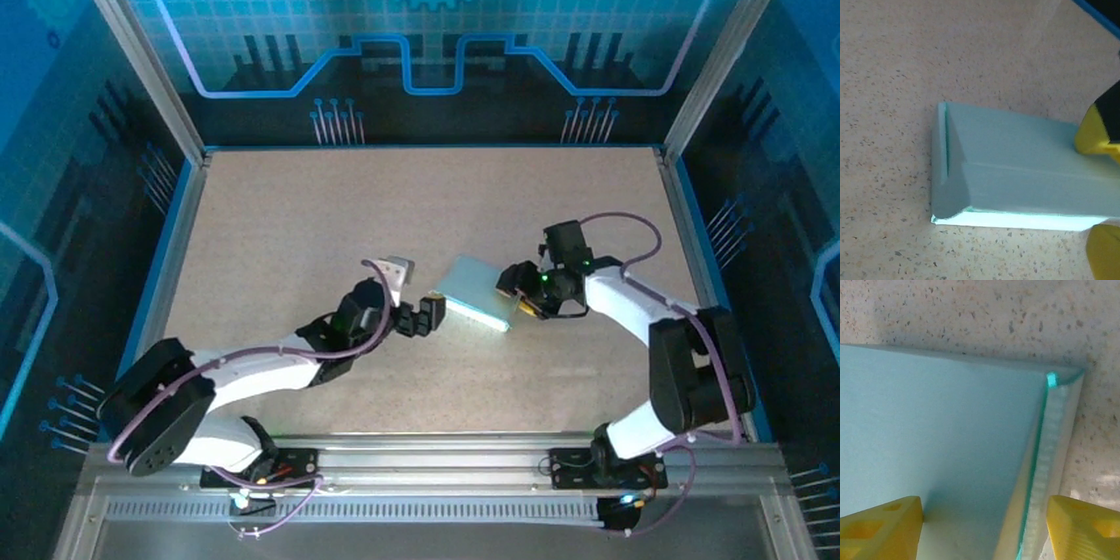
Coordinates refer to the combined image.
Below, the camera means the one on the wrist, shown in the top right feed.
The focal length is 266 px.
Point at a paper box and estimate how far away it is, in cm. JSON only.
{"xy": [1029, 175], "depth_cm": 17.5}
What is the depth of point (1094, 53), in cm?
48.9
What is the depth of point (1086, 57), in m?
0.471
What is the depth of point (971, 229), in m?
0.226
